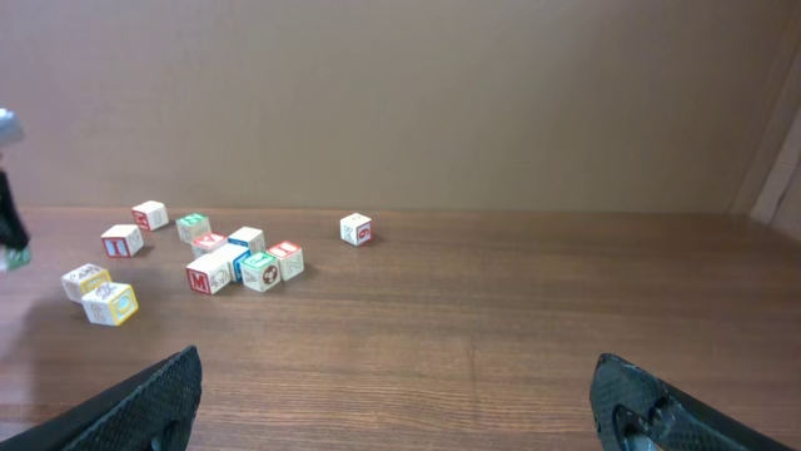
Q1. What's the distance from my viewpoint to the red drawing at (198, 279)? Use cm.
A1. 42.8 cm

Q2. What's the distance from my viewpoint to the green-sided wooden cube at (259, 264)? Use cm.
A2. 42.9 cm

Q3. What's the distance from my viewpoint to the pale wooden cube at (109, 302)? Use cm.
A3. 37.4 cm

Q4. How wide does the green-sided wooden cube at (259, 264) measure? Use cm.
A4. 3.6 cm

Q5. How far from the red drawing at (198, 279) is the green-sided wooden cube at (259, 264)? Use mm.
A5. 67 mm

